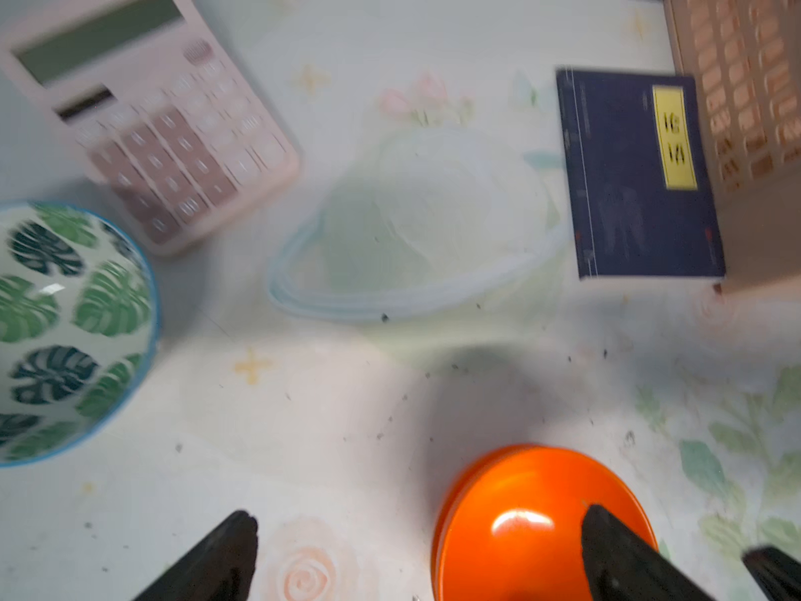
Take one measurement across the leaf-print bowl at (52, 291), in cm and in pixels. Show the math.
Physical size ≈ 12.2 cm
Edge pixels: (53, 203), (53, 454)
Size in pixels = 454 - 203 = 251 px
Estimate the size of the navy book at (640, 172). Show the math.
Physical size ≈ 18.0 cm
Edge pixels: (629, 74), (652, 275)
Size in pixels = √((652 - 629)² + (275 - 74)²) = 202 px
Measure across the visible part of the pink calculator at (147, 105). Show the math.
Physical size ≈ 11.5 cm
Edge pixels: (77, 156), (224, 52)
Size in pixels = √((224 - 77)² + (156 - 52)²) = 180 px
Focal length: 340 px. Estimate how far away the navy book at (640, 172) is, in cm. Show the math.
Distance from the camera = focal length × physical size / size in pixels = 340 × 18.0 / 202 = 30.3 cm
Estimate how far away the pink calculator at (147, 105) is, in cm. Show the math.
Distance from the camera = focal length × physical size / size in pixels = 340 × 11.5 / 180 = 21.7 cm
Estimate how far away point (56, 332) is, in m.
0.209
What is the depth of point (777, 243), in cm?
25.2
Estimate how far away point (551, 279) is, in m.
0.274
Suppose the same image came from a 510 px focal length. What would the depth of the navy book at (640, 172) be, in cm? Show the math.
Distance from the camera = focal length × physical size / size in pixels = 510 × 18.0 / 202 = 45.4 cm
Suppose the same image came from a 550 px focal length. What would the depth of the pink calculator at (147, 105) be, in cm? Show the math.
Distance from the camera = focal length × physical size / size in pixels = 550 × 11.5 / 180 = 35.1 cm
